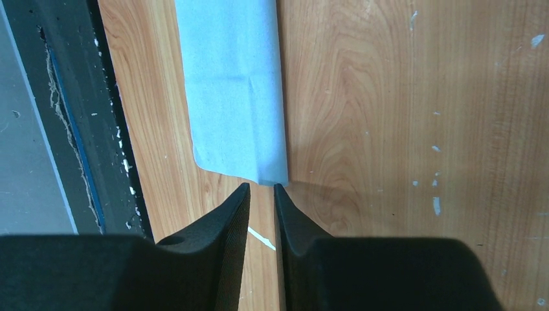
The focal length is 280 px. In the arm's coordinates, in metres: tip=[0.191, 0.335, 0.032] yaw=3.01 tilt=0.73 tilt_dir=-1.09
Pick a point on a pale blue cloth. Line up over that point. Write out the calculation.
Pale blue cloth: pixel (227, 28)
Going straight down, the gripper lands at: (271, 183)
Error right in the image ~ -0.026 m
Error up in the image ~ 0.083 m
Image right, in the arm's axes = (cos(yaw), sin(yaw)) = (cos(3.01), sin(3.01)) = (-0.991, 0.131)
Image up, in the arm's axes = (-sin(yaw), cos(yaw)) = (-0.131, -0.991)
Move = error right * image right + error up * image up = -0.026 * (-0.991, 0.131) + 0.083 * (-0.131, -0.991) = (0.015, -0.086) m
New position = tip + move = (0.191, 0.335) + (0.015, -0.086) = (0.206, 0.249) m
Length of the move = sqrt(0.015**2 + (-0.086)**2) = 0.087 m
Lined up before the move (within 0.02 m)? 0.087 >= 0.02, so no
